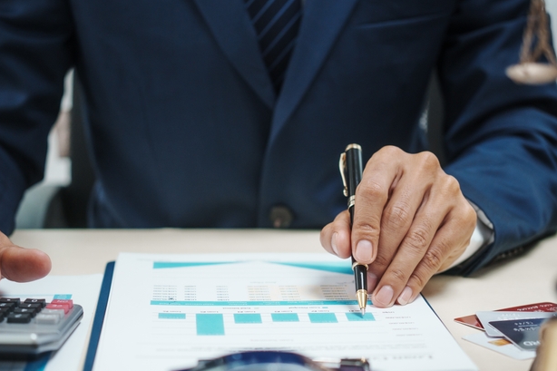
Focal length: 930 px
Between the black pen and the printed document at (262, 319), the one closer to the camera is the printed document.
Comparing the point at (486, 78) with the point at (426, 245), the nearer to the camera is the point at (426, 245).
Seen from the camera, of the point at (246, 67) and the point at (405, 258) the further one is the point at (246, 67).
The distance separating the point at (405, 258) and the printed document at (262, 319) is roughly 12.3 cm.
